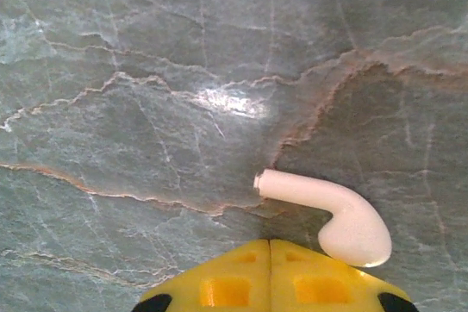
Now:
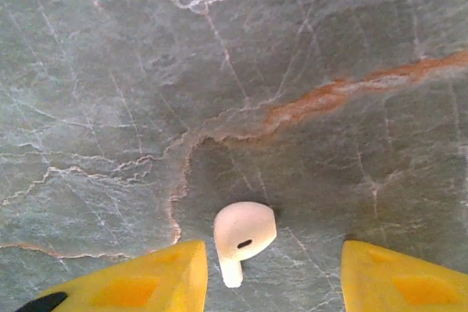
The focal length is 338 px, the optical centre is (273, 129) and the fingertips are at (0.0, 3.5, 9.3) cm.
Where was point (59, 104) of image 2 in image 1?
out of view
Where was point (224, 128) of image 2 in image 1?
[411, 55]
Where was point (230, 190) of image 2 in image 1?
[377, 142]
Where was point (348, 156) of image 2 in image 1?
out of view
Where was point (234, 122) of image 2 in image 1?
[430, 48]
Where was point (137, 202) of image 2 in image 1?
[230, 139]
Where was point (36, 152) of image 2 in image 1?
[104, 47]
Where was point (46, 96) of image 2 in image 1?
out of view
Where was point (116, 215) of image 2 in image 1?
[193, 151]
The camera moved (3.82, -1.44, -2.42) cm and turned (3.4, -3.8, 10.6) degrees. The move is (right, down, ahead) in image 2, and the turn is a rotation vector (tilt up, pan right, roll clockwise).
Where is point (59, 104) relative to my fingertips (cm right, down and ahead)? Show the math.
Match in image 1: out of view, so can't triangulate
Depth ~ 9.3 cm
Right of the camera = (x - centre x) * depth / focal length = (59 - 273) * 9.3 / 338 = -5.9 cm
Down from the camera = (y - centre y) * depth / focal length = (104 - 129) * 9.3 / 338 = -0.7 cm
From the fingertips = (right, down, depth) - fingertips = (-5.9, -0.7, 9.3) - (0.0, 3.5, 9.3) = (-5.9, -4.2, 0.0) cm
Between the fingers? no
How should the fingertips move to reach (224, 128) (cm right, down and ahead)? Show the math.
Match in image 1: (411, 55)
Lens distortion: small
Without the rotation = (411, 55) rotated by (-3.4, 3.8, -10.6) degrees = (421, 47)
Shift in x = 421 - 224 = 197 px
Pixels from centre = 421 - 273 = 148 px
Depth = (focal length * move right - pixels from centre * move ahead) / shift = (338 * 3.82 - 148 * (-2.42)) / 197 = (1291.16 - (-358.16)) / 197 = 1649.32 / 197 = 8.4 cm
Right of the camera = (x - centre x) * depth / focal length = (224 - 273) * 8.4 / 338 = -1.2 cm
Down from the camera = (y - centre y) * depth / focal length = (128 - 129) * 8.4 / 338 = 0.0 cm
From the fingertips = (right, down, depth) - fingertips = (-1.2, 0.0, 8.4) - (0.0, 3.5, 9.3) = (-1.2, -3.5, -0.9) cm
Between the fingers? no
